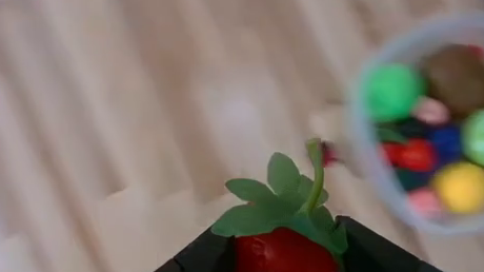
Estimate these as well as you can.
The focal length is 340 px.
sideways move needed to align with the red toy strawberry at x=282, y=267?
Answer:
From here, 0.4 cm left.
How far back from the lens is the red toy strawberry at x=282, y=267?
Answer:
8.9 cm or so.
